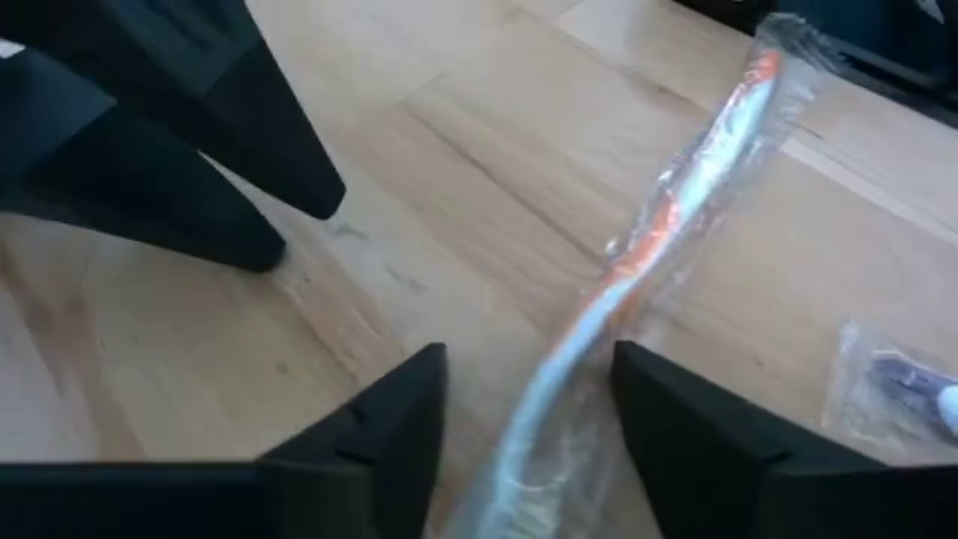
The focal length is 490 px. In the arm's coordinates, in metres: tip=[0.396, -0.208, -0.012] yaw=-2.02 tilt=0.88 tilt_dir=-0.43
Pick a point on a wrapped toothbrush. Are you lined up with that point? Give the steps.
Wrapped toothbrush: at (644, 285)
Where the gripper would land if lowered vertically: (527, 358)
Offset right in the picture ≈ 0.027 m
Offset up in the picture ≈ 0.015 m
Picture right, in the arm's axes = (cos(yaw), sin(yaw)) = (cos(-2.02), sin(-2.02)) = (-0.434, -0.901)
Picture up, in the arm's axes = (-sin(yaw), cos(yaw)) = (0.901, -0.434)
Move = offset right × picture right + offset up × picture up = 0.027 × (-0.434, -0.901) + 0.015 × (0.901, -0.434) = (0.002, -0.031) m
Goal = tip + move = (0.396, -0.208) + (0.002, -0.031) = (0.398, -0.239) m
Distance to move = √(0.002² + (-0.031)²) = 0.031 m
Lined up (within 0.02 m)? 0.031 ≥ 0.02, so no
